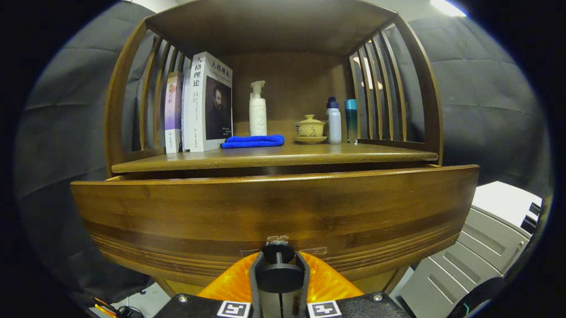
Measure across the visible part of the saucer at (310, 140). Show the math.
True size ≈ 7.8 cm
Edges: (294, 140), (325, 139)
Apparent size = sqrt((325 - 294)^2 + (140 - 139)^2) = 31 px
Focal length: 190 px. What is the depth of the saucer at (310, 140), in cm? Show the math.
Distance = focal length * true size / apparent size = 190 * 7.8 / 31 = 47.8 cm
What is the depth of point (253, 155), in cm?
22.9
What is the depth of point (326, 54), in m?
0.480
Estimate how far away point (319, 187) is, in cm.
13.5
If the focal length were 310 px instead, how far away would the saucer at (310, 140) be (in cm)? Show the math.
Distance = focal length * true size / apparent size = 310 * 7.8 / 31 = 78.0 cm
